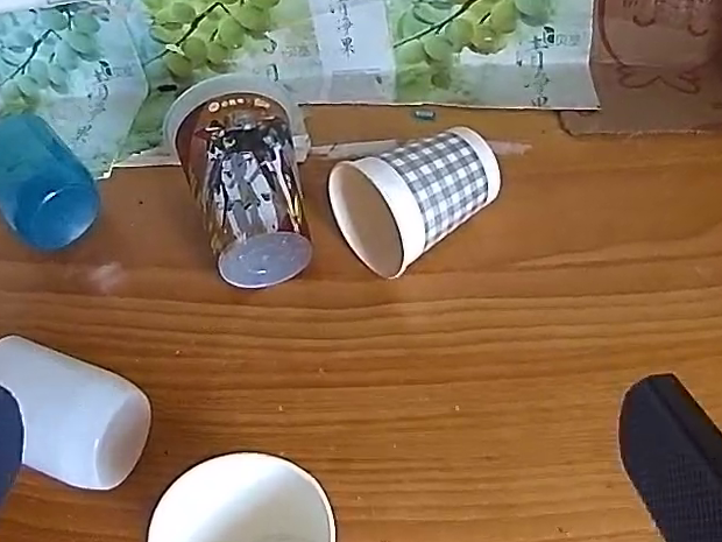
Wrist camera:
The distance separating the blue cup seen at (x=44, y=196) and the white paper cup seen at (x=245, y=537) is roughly 26 centimetres.
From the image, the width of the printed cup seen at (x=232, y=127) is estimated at 6 centimetres.
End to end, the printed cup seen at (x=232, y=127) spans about 13 centimetres.
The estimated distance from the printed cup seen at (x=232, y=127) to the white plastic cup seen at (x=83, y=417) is 19 centimetres.
